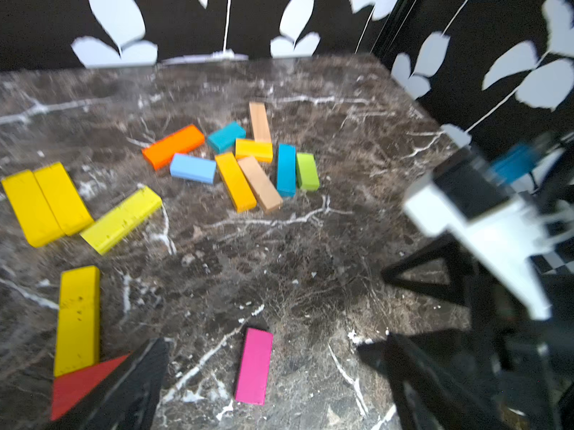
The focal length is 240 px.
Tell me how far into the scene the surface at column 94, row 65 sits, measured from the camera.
425 mm from the camera.
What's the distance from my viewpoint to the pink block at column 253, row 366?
It's 246 mm away.
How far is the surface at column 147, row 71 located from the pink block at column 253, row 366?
Best guess: 486 mm.
